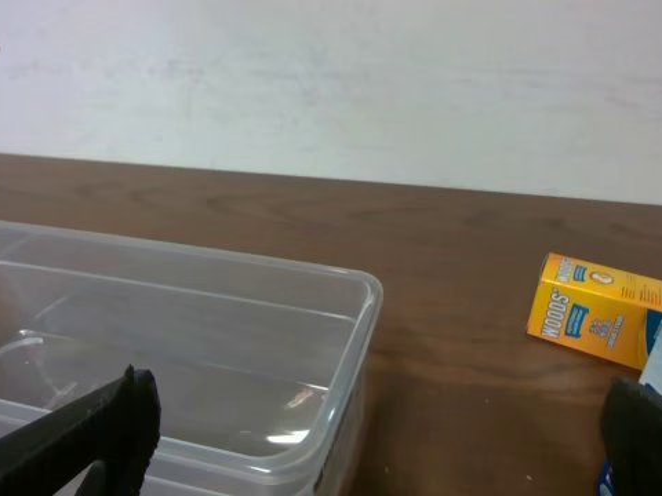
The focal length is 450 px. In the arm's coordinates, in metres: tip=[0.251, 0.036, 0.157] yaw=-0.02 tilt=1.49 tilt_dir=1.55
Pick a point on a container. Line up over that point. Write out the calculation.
Container: at (72, 303)
Where the gripper would land: below the picture
Gap right in the picture ≈ -0.232 m
Gap up in the picture ≈ 0.196 m
Picture right, in the arm's axes = (cos(yaw), sin(yaw)) = (cos(-0.02), sin(-0.02)) = (1.000, -0.020)
Picture up, in the arm's axes = (-sin(yaw), cos(yaw)) = (0.020, 1.000)
Move = gap right * picture right + gap up * picture up = -0.232 * (1.000, -0.020) + 0.196 * (0.020, 1.000) = (-0.228, 0.201) m
New position = tip + move = (0.251, 0.036) + (-0.228, 0.201) = (0.023, 0.237) m
Distance to move = sqrt((-0.228)^2 + 0.201^2) = 0.304 m
Lined up already (within 0.02 m)? 0.304 >= 0.02, so no
